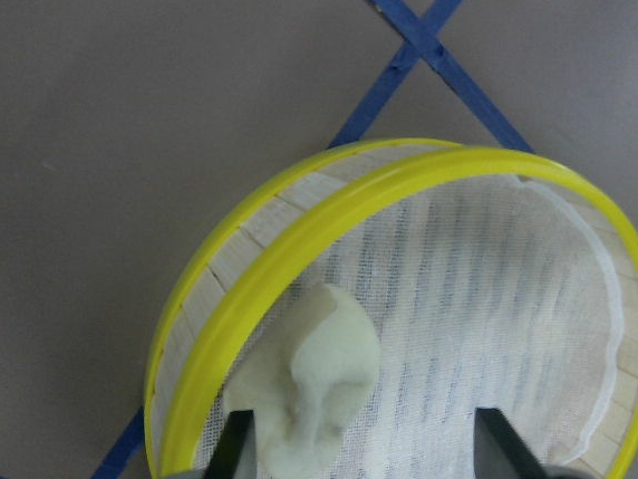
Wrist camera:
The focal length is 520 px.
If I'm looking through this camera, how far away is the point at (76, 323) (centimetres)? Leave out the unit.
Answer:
18.9
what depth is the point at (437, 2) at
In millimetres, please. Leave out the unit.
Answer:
213
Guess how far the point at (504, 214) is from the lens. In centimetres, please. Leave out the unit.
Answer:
21.8
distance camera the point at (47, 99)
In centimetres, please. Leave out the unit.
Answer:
16.9
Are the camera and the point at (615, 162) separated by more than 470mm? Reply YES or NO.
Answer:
NO
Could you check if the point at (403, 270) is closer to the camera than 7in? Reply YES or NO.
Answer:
NO
